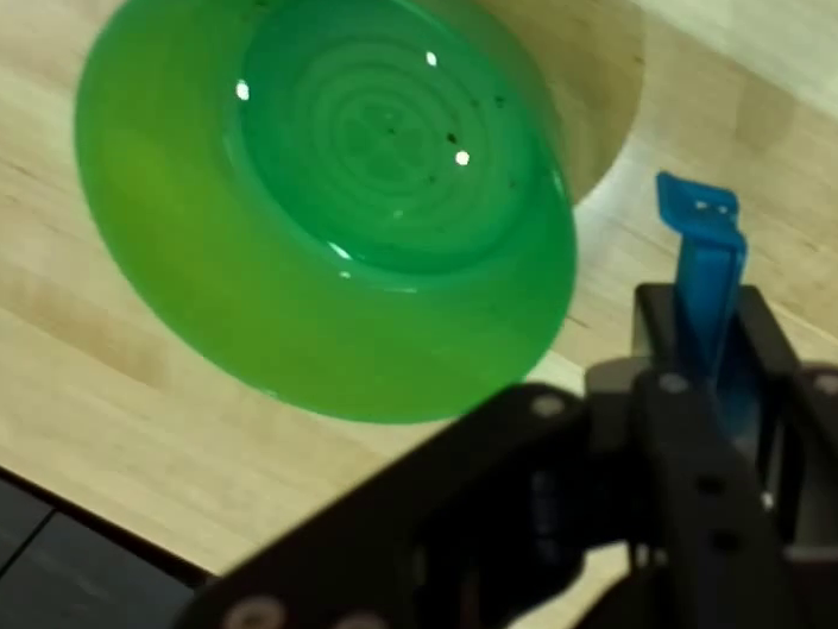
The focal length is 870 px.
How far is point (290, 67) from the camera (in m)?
0.236
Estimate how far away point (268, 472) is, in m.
0.334
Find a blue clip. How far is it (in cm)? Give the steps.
Location: (695, 206)
Edges: (677, 278), (743, 265)
Size in the image = √((743 - 677)² + (278 - 265)²) = 67 px
Actual size ≈ 1.2 cm
Distance from the camera = focal length × actual size / size in the image = 870 × 1.2 / 67 = 15.6 cm
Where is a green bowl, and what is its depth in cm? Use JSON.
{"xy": [315, 125], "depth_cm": 24.3}
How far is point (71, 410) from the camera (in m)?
0.340
